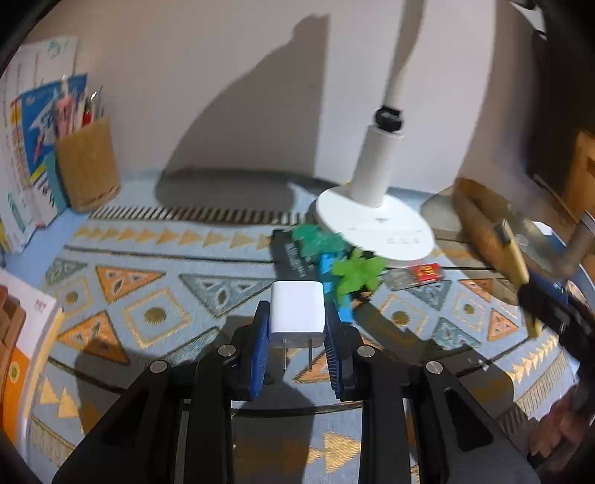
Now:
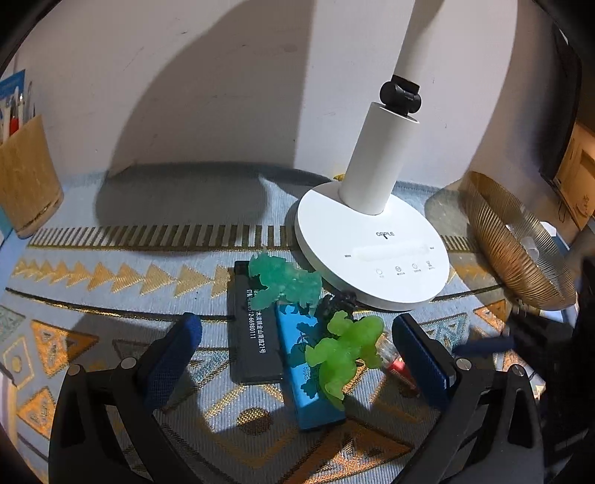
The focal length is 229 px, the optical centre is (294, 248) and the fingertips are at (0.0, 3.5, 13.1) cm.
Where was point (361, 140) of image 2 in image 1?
[362, 154]
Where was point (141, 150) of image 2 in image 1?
[194, 157]
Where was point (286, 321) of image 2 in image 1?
[323, 261]
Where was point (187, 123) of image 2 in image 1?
[233, 138]
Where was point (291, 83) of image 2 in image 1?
[311, 112]
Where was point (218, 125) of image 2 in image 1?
[257, 141]
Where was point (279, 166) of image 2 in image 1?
[302, 175]
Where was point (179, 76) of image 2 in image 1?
[228, 104]
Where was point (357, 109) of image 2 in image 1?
[359, 132]
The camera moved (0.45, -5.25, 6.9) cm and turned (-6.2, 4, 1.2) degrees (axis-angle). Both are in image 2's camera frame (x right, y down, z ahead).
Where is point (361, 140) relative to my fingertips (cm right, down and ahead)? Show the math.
Same point in image 1: (362, 154)
Lens distortion: too large to triangulate
Estimated depth ≈ 17.6 cm
Right of the camera ≈ 5.7 cm
Down from the camera ≈ -9.2 cm
Offset = (right, down, depth) - fingertips = (5.7, -9.2, 17.6) - (0.0, 3.5, 13.1) = (5.7, -12.7, 4.5) cm
Would closing now pinch that exact spot? no
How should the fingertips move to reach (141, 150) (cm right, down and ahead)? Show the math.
Same point in image 1: (194, 157)
Lens distortion: too large to triangulate
Estimated depth ≈ 20.2 cm
Right of the camera ≈ -17.6 cm
Down from the camera ≈ -11.2 cm
Offset = (right, down, depth) - fingertips = (-17.6, -11.2, 20.2) - (0.0, 3.5, 13.1) = (-17.6, -14.7, 7.1) cm
Would closing now pinch that exact spot? no
